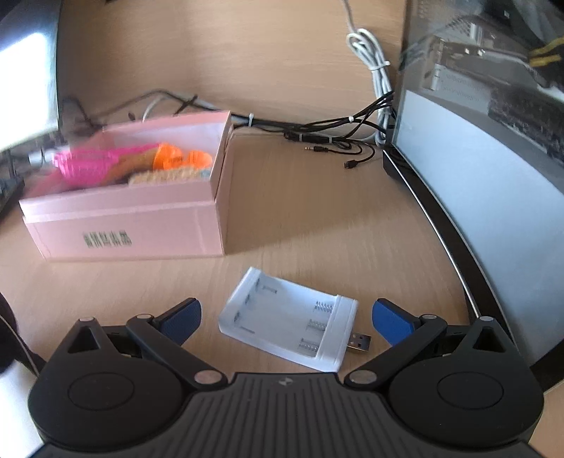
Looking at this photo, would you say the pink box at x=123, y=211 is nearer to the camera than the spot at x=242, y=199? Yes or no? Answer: Yes
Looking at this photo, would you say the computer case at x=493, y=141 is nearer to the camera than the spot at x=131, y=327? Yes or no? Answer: No
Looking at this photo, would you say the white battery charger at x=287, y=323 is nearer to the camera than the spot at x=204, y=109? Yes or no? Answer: Yes
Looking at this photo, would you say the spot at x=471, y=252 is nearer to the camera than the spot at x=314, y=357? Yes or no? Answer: No
